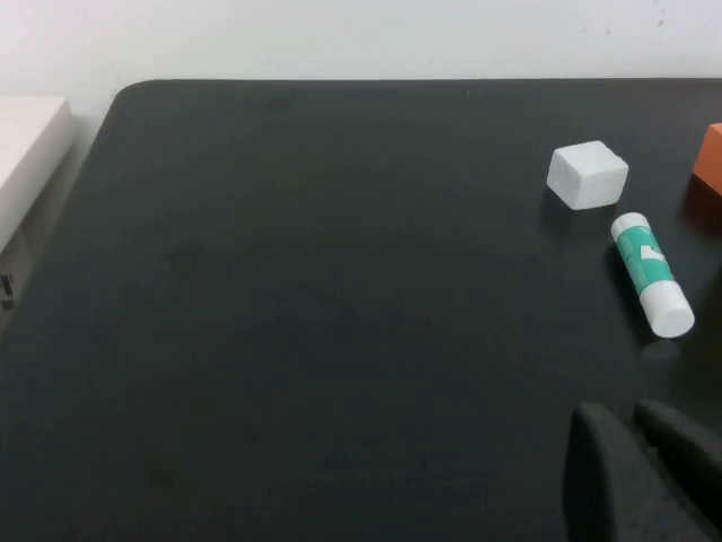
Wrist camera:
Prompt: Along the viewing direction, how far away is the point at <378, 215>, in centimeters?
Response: 44.3 cm.

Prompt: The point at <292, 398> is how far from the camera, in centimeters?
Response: Maybe 31.9 cm.

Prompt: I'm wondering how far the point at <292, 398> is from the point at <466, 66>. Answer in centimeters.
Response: The distance is about 41.5 cm.

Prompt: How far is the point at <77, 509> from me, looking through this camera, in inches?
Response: Depth: 10.7 in.

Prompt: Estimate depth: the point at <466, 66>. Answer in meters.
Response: I'd estimate 0.627 m.

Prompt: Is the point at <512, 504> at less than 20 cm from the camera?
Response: no

